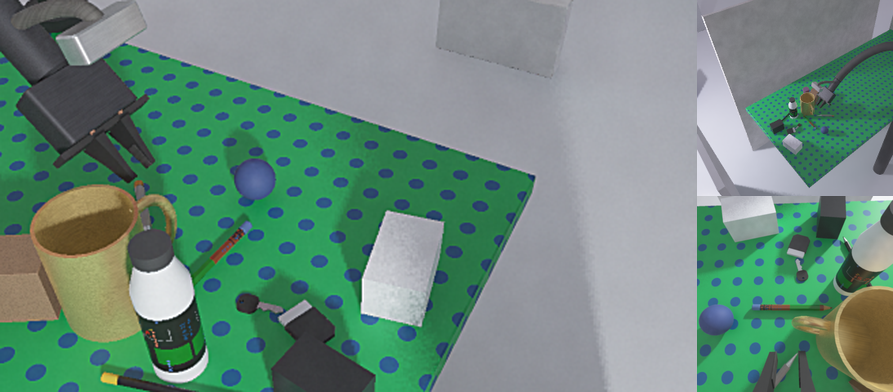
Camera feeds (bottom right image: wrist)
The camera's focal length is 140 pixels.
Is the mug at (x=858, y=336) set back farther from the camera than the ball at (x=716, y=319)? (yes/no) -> yes
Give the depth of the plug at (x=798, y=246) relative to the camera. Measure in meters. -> 0.256m
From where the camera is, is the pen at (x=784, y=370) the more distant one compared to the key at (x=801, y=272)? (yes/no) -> no
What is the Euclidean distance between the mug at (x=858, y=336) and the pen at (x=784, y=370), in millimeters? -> 115mm
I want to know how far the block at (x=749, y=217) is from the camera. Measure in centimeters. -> 22.7cm
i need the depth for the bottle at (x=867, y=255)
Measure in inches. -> 5.5in
